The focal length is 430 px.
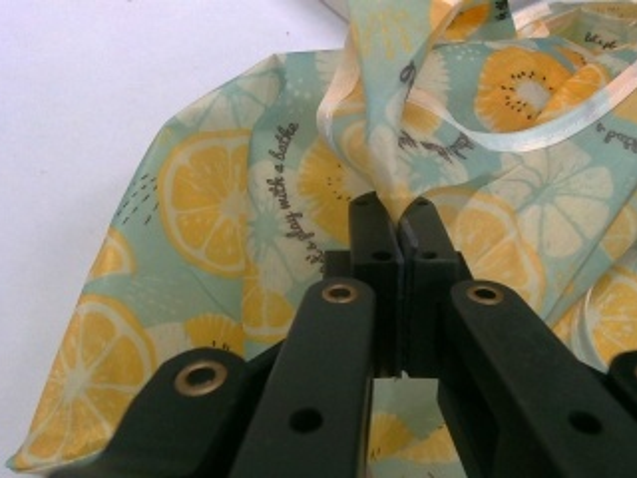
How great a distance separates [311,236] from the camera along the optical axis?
13.7cm

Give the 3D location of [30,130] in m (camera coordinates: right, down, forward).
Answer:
(-0.138, -0.052, 0.220)

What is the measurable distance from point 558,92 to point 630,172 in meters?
0.038

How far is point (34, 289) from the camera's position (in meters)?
0.178

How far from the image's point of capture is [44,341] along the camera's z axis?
0.167 meters

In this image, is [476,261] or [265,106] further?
[265,106]

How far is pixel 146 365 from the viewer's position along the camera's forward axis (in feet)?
0.442

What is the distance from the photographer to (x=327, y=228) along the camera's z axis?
137 mm

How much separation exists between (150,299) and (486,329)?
4.32 inches

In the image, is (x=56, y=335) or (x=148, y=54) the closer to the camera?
(x=56, y=335)

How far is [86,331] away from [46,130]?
0.134m

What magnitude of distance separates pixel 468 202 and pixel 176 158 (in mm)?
98

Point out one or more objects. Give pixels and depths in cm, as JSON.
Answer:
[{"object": "cloth", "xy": [237, 210], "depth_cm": 15.9}, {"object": "pale ribbon-like binding", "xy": [576, 120], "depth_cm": 13.9}]

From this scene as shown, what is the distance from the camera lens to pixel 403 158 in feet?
0.401

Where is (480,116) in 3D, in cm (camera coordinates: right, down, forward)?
(5.7, -4.3, 14.6)

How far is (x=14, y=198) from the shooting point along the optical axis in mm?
199

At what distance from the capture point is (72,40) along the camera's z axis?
10.20 inches

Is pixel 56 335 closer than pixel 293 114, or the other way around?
pixel 293 114
